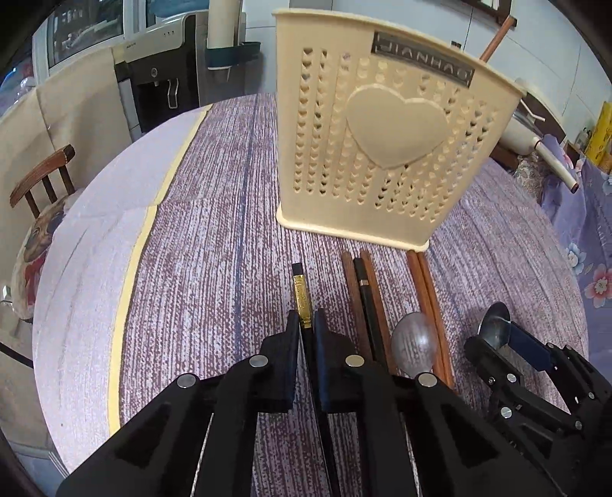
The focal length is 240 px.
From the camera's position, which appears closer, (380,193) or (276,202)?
(380,193)

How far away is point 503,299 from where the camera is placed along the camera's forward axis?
0.529 ft

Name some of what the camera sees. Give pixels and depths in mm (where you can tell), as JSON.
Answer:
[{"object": "wooden chair", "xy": [39, 174]}, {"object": "cream perforated utensil holder", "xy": [383, 145], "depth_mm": 115}, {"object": "gold band", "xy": [300, 296]}, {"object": "clear plastic spoon", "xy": [415, 342]}, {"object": "brown stick", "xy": [495, 38]}]

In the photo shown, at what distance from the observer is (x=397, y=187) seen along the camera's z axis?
0.138 m

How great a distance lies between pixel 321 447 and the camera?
97 millimetres

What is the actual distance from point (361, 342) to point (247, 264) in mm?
93

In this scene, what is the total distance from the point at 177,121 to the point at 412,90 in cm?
38.5

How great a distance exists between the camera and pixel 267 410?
0.063 meters

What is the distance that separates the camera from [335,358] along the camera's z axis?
79 mm

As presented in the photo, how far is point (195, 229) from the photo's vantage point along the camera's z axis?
17.7 cm

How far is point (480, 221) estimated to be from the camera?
21.9cm

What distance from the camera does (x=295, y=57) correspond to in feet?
0.266

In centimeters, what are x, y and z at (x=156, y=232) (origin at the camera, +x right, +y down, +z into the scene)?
(-13.0, -2.1, 17.2)

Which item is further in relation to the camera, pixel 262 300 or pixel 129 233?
pixel 129 233

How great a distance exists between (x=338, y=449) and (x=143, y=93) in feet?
3.155

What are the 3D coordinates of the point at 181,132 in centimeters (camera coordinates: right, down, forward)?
(-18.8, -18.6, 28.1)

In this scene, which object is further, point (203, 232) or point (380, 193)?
point (203, 232)

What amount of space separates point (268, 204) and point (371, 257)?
0.321ft
